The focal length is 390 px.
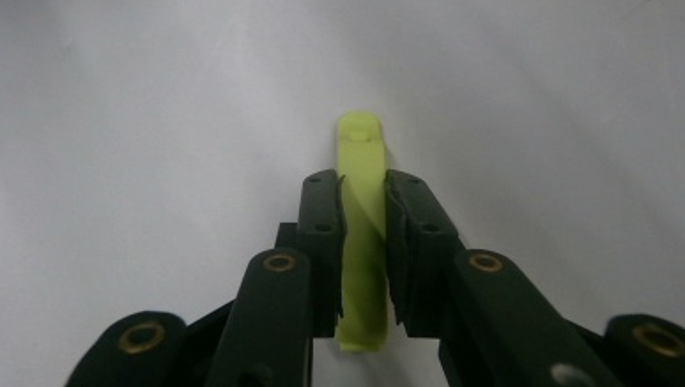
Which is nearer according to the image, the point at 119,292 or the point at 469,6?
the point at 119,292

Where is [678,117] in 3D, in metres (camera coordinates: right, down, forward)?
(0.105, -0.024, 0.123)

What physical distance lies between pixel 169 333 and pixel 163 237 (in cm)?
6.4

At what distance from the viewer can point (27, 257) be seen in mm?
112

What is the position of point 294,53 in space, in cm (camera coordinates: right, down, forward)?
(-1.6, -4.8, 13.1)

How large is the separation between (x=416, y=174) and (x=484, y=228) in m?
0.025

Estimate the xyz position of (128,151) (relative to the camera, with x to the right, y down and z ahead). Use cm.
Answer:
(-6.9, -1.4, 12.1)

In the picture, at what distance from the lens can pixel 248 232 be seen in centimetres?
11.4

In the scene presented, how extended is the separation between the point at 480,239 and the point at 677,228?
0.184ft

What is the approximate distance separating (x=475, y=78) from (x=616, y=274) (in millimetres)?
72

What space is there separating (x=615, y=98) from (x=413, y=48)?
66 millimetres

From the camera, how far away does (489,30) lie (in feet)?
0.435

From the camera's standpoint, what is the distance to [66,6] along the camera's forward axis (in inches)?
5.41

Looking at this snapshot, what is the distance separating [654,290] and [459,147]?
6.6 cm

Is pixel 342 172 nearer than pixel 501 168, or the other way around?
pixel 342 172

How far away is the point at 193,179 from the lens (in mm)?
119

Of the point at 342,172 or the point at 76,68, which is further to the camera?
the point at 76,68

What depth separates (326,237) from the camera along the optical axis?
0.074m

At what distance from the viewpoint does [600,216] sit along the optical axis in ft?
0.375

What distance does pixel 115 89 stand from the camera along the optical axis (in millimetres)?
128

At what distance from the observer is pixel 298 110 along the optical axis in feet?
0.410
